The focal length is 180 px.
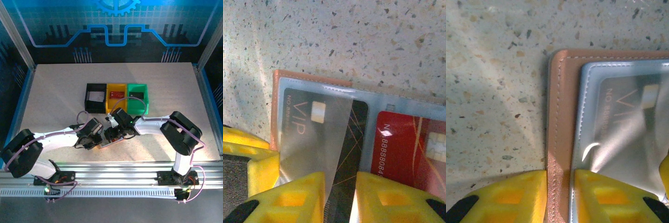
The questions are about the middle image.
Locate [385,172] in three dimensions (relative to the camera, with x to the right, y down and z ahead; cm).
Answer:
(2.4, 2.9, 8.4)

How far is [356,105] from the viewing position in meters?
0.09

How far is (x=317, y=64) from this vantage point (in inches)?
4.37

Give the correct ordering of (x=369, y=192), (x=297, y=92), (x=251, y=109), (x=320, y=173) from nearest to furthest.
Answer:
(x=369, y=192) → (x=320, y=173) → (x=297, y=92) → (x=251, y=109)

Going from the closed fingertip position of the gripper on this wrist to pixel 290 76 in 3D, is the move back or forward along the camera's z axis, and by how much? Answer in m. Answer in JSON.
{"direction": "forward", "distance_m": 0.031}

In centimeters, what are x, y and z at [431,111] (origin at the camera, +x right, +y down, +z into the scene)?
(4.1, 0.0, 7.6)

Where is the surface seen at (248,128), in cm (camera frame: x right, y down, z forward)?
(-7.2, 1.5, 15.3)

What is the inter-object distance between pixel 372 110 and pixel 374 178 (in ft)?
0.10

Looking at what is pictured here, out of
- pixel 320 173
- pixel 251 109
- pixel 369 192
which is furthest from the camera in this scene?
pixel 251 109

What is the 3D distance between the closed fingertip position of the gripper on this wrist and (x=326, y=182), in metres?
0.01

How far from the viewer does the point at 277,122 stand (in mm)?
122

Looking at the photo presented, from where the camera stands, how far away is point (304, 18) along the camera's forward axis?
116mm

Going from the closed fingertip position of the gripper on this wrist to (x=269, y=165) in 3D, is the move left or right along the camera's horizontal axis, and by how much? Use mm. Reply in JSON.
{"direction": "left", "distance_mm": 40}

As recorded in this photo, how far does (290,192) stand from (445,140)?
0.214 feet

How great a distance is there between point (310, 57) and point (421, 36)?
0.207 feet

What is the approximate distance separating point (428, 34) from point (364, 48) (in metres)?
0.03

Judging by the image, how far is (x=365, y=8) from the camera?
0.09 meters

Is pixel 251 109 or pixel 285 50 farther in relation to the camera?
pixel 251 109

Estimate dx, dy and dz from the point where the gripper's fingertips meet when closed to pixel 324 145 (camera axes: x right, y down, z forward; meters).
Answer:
(-0.009, -0.017, 0.008)

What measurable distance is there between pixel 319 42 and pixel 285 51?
30 mm

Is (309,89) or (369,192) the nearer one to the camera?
(369,192)

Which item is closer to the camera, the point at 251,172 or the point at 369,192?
the point at 369,192

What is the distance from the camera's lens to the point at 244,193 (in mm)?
89

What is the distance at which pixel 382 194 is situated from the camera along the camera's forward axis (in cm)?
7.0

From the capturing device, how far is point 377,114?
0.09m

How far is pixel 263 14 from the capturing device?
0.14 m

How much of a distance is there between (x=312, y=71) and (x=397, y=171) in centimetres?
7.4
